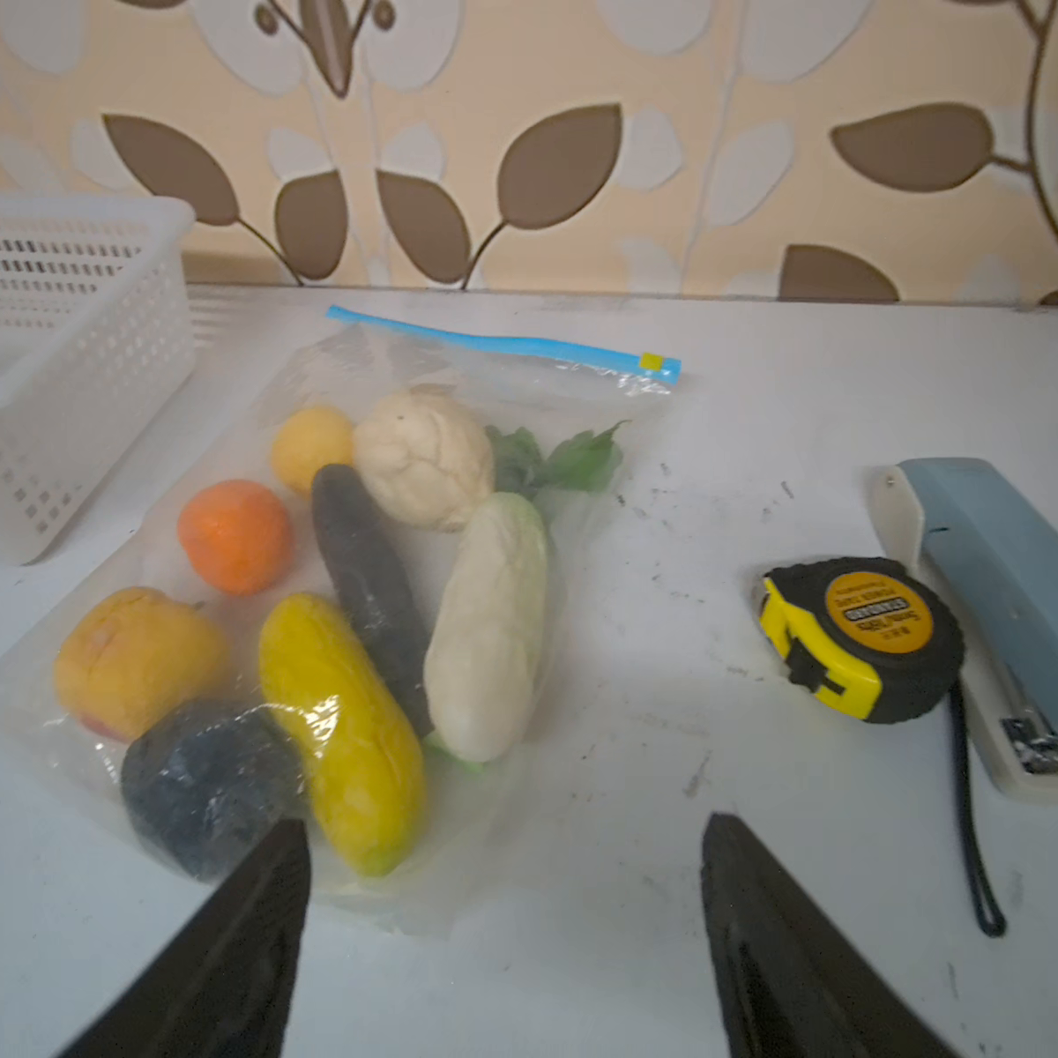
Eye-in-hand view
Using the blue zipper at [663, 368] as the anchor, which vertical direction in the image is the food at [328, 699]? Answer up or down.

down

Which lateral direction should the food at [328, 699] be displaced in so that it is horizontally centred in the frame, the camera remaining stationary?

right

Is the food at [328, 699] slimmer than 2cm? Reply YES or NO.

NO

